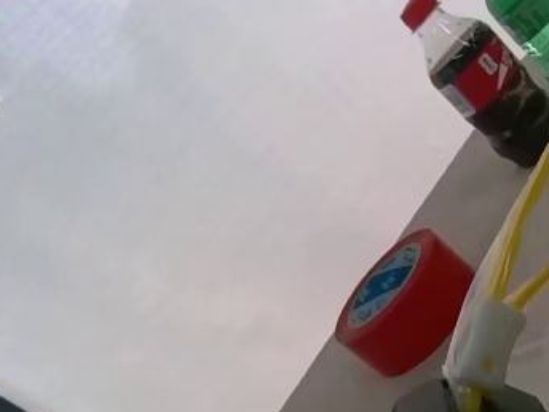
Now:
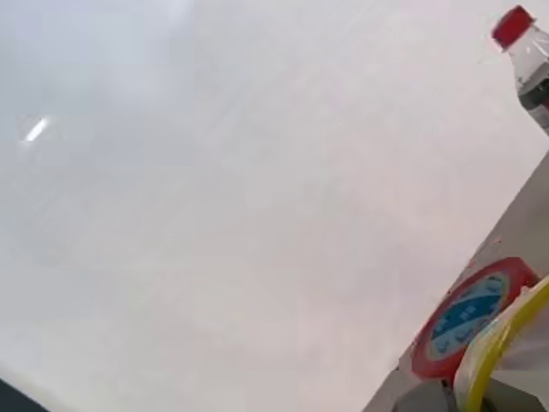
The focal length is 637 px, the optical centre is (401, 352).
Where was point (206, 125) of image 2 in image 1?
[140, 107]
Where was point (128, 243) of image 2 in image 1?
[66, 226]
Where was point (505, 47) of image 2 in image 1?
[413, 28]
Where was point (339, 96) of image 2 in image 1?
[273, 77]
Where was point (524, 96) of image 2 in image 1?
[434, 76]
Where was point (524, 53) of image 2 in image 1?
[431, 34]
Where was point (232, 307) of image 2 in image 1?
[174, 287]
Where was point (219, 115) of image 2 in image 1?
[153, 97]
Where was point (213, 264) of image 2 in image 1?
[153, 245]
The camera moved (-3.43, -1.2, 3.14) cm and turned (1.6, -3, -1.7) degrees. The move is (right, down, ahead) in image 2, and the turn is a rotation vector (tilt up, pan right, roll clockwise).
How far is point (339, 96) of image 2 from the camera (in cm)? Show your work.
In image 1: (273, 77)
Lens distortion: small
Without the rotation = (273, 77) rotated by (-1.6, 3, 1.7) degrees = (316, 97)
Shift in x = 316 − 339 = -23 px
Pixels from centre = 316 − 401 = -85 px
Depth = (focal length × move right − pixels from centre × move ahead) ÷ shift = (637 × (-3.43) − (-85) × 3.14) ÷ (-23) = (-2184.91 − (-266.9)) ÷ (-23) = -1918.01 ÷ (-23) = 83.4 cm
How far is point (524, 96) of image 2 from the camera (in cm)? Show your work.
In image 1: (434, 76)
Lens distortion: small
Without the rotation = (434, 76) rotated by (-1.6, 3, 1.7) degrees = (475, 97)
Shift in x = 475 − 524 = -49 px
Pixels from centre = 475 − 401 = 74 px
Depth = (focal length × move right − pixels from centre × move ahead) ÷ shift = (637 × (-3.43) − 74 × 3.14) ÷ (-49) = (-2184.91 − 232.36) ÷ (-49) = -2417.27 ÷ (-49) = 49.3 cm
